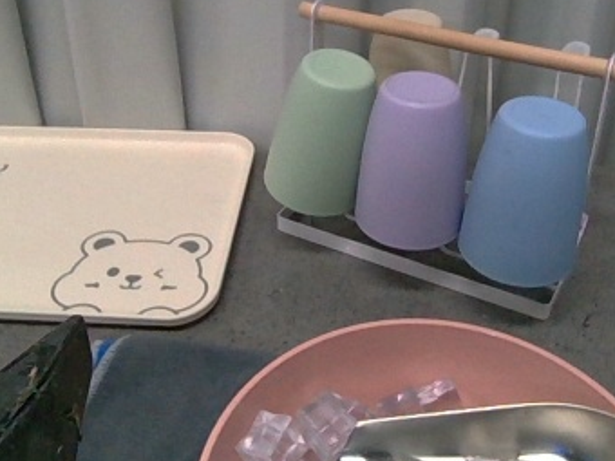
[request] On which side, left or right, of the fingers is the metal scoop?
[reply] Right.
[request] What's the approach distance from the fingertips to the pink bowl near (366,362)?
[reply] 0.198 metres.
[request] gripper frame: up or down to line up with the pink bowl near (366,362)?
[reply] Down.
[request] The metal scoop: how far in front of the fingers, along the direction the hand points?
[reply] 0.123 metres.
